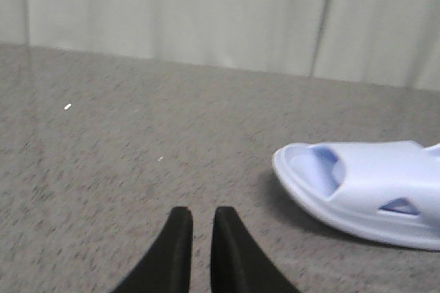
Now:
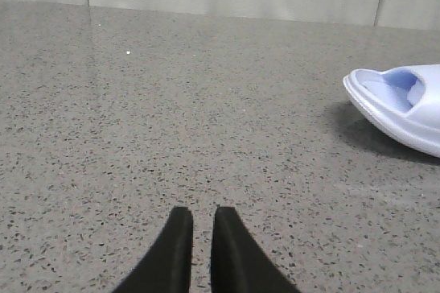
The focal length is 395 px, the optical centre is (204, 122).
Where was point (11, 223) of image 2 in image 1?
out of view
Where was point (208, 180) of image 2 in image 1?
hidden
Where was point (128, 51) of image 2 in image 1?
[67, 105]
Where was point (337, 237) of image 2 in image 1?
out of view
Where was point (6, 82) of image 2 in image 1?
out of view
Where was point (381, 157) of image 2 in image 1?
[308, 234]
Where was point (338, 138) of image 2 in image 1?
[269, 213]
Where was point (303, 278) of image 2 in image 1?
out of view
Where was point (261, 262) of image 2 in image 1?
on the gripper
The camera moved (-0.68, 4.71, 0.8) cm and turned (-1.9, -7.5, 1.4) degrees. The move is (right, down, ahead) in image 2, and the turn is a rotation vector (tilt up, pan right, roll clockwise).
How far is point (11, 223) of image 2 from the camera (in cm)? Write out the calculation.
Same point in image 1: out of view, so can't triangulate
Depth by eye ≈ 20.2 cm
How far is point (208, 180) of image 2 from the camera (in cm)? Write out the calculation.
Same point in image 1: hidden, so can't triangulate
Depth by eye ≈ 24.4 cm
